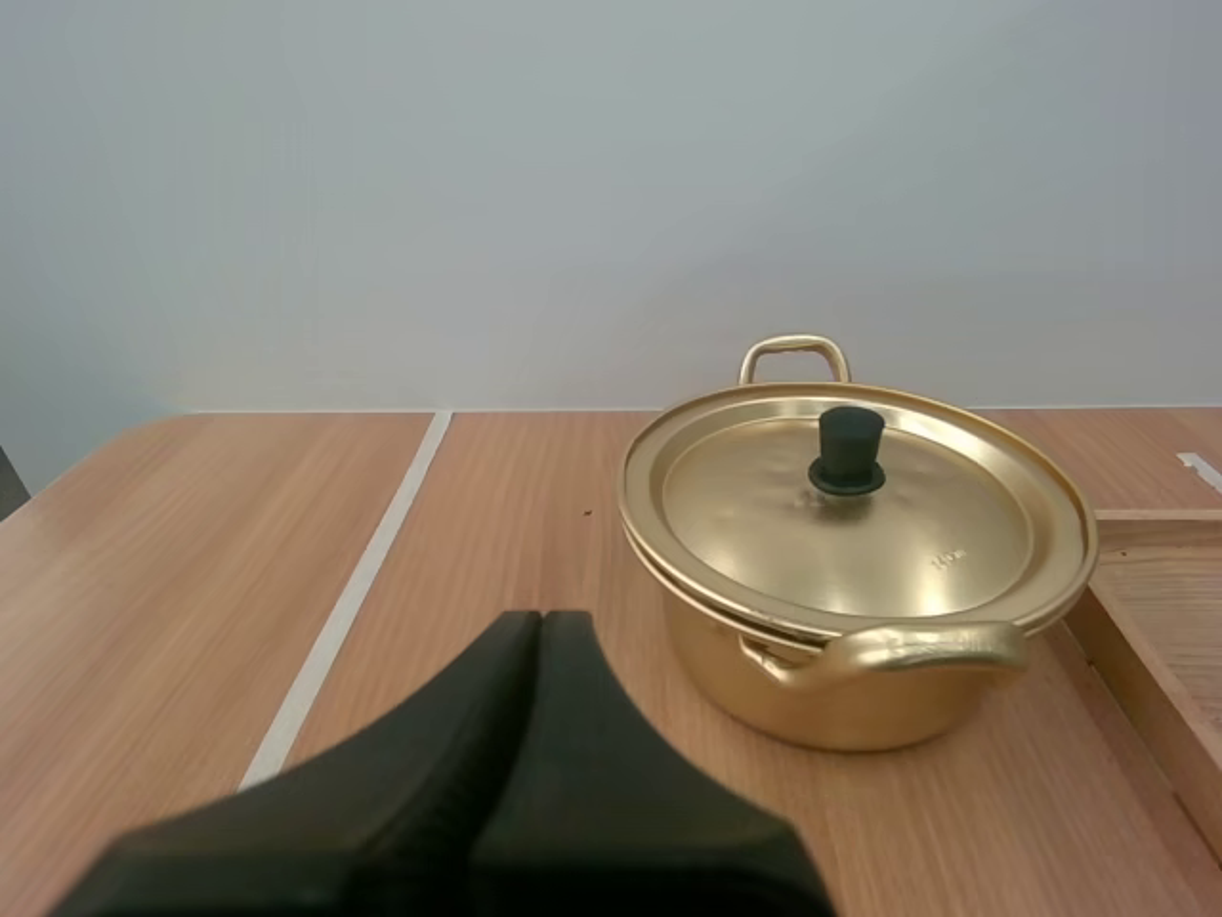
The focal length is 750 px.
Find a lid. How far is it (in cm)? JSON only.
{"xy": [821, 511], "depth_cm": 26.1}
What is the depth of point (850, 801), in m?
0.247
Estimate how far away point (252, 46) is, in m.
0.392
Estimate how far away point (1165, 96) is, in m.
0.386
